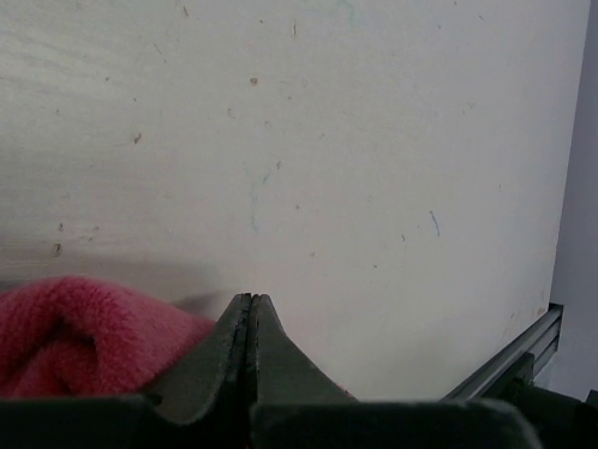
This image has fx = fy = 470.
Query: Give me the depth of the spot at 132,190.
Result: That's 126 mm.
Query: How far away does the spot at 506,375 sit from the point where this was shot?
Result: Its depth is about 471 mm.
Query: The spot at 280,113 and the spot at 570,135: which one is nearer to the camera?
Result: The nearer one is the spot at 280,113.
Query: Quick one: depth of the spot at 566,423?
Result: The depth is 427 mm.
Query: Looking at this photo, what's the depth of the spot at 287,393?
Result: Its depth is about 75 mm.
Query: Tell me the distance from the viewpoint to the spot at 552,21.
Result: Depth: 471 mm.
